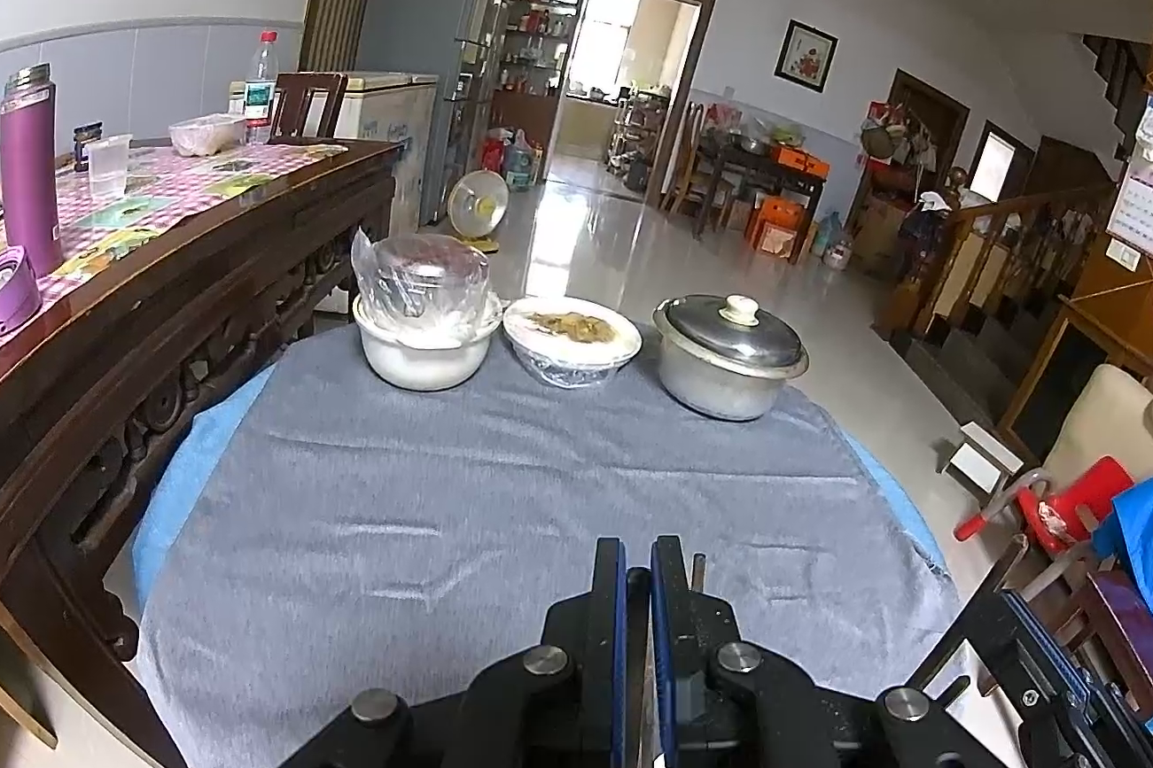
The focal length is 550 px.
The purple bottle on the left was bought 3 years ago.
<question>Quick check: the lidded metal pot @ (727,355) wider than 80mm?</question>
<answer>yes</answer>
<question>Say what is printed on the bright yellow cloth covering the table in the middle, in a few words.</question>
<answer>The cloth is grey and plain.</answer>
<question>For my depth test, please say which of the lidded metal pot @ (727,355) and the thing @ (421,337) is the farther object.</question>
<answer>lidded metal pot</answer>
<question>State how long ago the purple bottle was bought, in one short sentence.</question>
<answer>The purple bottle was bought 3 years ago.</answer>
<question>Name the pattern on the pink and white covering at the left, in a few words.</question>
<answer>Checked (gingham)</answer>
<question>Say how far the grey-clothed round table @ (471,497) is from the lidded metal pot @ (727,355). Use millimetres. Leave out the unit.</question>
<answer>350</answer>
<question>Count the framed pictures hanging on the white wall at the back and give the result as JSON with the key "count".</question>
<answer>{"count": 1}</answer>
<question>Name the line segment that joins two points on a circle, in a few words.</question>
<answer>A chord</answer>
